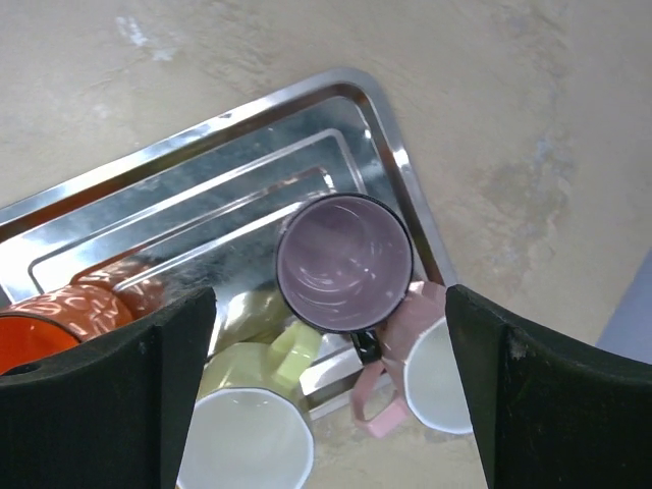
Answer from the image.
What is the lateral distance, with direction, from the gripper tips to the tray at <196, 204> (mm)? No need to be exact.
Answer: Left 107 mm.
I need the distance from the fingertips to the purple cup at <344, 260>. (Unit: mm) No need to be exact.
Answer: Roughly 185 mm.
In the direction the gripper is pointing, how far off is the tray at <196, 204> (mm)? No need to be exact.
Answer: Roughly 146 mm.
